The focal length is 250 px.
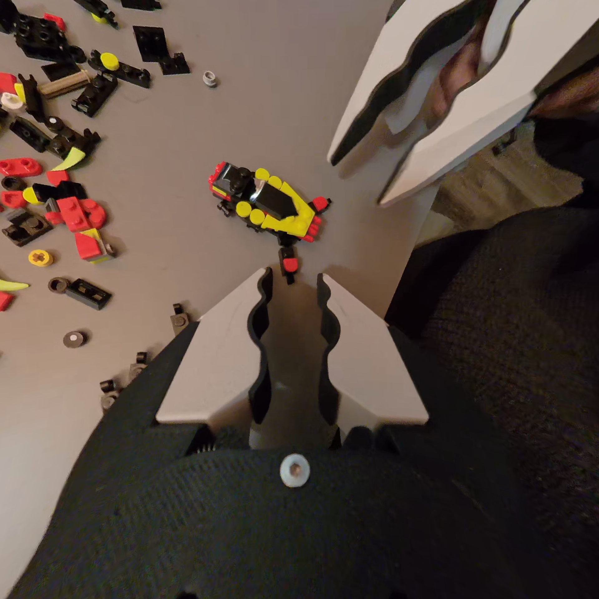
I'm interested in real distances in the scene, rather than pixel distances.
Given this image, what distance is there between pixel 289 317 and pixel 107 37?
193mm

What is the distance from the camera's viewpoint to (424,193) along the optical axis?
0.670 feet

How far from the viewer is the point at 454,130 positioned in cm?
10.5

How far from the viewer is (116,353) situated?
0.406 feet

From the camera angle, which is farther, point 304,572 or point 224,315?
point 224,315

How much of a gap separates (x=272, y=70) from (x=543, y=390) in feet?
0.819

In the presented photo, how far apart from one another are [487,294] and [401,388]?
11.8cm

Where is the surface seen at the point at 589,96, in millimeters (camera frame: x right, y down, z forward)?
(160, -112, 139)

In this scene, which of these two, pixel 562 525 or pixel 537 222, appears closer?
pixel 562 525

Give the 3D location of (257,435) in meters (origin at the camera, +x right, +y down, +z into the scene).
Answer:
(-0.023, 0.074, 0.138)

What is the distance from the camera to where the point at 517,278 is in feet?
0.497

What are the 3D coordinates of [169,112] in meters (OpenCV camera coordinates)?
(-0.078, -0.112, 0.150)

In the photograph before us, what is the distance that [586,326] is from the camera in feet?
0.416

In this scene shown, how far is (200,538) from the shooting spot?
0.042 m

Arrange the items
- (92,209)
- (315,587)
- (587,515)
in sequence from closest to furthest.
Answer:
1. (315,587)
2. (587,515)
3. (92,209)

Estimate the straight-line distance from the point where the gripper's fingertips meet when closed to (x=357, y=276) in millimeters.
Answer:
44

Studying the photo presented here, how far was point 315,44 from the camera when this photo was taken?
0.192 metres

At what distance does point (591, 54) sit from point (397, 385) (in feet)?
0.445

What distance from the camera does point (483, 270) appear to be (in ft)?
0.530

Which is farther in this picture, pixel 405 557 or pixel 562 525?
pixel 562 525

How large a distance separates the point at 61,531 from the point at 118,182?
0.149m

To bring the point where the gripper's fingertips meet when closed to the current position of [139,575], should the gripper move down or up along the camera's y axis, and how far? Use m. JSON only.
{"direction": "down", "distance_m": 0.056}

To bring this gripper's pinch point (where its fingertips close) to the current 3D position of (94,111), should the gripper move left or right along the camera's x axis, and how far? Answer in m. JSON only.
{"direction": "left", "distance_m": 0.110}

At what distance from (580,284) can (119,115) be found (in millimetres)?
275

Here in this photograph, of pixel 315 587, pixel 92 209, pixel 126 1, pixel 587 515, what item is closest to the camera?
pixel 315 587

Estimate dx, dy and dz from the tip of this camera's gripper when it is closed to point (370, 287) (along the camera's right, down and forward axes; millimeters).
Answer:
(49, 6, 22)

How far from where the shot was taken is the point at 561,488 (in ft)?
0.334
